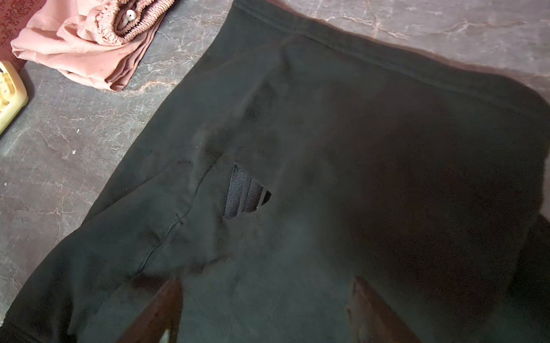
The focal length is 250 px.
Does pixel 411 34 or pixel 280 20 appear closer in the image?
pixel 411 34

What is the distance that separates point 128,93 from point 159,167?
0.14m

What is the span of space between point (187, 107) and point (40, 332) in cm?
23.7

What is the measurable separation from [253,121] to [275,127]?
2.1cm

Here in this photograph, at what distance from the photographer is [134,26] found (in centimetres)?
31.7

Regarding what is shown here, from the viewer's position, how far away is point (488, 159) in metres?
0.18

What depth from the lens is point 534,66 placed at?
0.19 m

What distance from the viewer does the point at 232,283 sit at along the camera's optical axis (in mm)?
185

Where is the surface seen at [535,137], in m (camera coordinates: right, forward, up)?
(0.174, 0.178, 0.022)

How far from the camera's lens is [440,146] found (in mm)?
188

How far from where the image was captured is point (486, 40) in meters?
0.21

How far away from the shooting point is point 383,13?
23.9 cm

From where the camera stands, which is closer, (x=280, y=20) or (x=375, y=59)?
(x=375, y=59)

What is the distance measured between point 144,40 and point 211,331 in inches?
13.35

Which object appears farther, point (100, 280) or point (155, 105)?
point (155, 105)

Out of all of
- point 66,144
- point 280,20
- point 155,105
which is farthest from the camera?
point 66,144

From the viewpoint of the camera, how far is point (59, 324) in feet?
0.76

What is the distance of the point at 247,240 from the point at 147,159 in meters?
0.15

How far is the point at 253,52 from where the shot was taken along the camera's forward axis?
0.840 ft

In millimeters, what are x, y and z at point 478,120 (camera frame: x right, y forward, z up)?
(147, 189, 36)

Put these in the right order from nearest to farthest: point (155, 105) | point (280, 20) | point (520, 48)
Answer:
point (520, 48), point (280, 20), point (155, 105)

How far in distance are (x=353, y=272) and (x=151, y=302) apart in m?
0.13

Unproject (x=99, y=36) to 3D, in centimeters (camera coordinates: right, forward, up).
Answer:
(-24.2, 32.1, 17.5)
